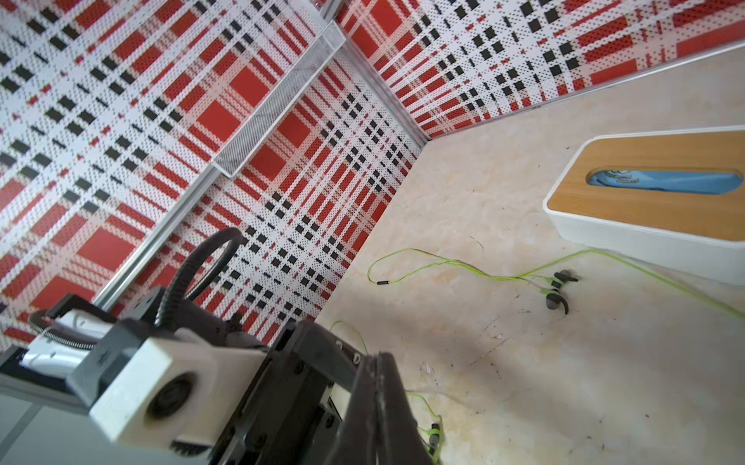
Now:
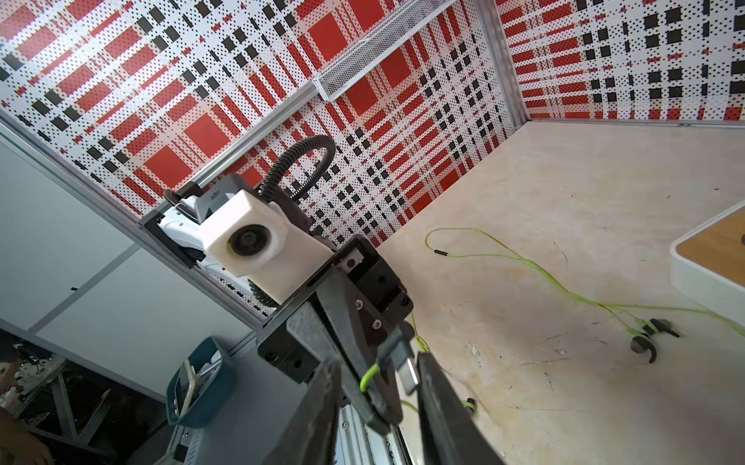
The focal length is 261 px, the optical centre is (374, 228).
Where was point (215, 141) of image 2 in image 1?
[118, 252]
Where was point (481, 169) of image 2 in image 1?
[401, 192]
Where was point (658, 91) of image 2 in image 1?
[508, 88]
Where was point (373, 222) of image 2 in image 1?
[318, 277]
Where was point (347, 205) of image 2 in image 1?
[285, 269]
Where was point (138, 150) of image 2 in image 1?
[19, 292]
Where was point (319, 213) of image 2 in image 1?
[257, 287]
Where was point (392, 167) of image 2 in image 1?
[320, 217]
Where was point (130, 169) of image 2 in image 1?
[12, 316]
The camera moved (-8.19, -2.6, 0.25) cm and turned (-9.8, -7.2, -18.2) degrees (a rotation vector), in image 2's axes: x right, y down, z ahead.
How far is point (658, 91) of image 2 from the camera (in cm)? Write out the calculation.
Same point in image 1: (508, 88)
Lens distortion: small, but non-square pixels can throw off triangulation
Depth by eye ≈ 52.4 cm
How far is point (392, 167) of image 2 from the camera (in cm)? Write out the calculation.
Same point in image 1: (320, 217)
Lens distortion: small
With the camera's turn undone = (320, 217) rotated by (9.8, 7.2, 18.2) degrees = (365, 161)
Parallax in x = 365 − 392 = -27 px
Pixels from centre = 365 − 374 = -9 px
Depth = (focal length × move right − pixels from centre × move ahead) / parallax = (261 × (-8.19) − (-9) × 0.25) / (-27) = (-2137.59 − (-2.25)) / (-27) = -2135.34 / (-27) = 79.1 cm
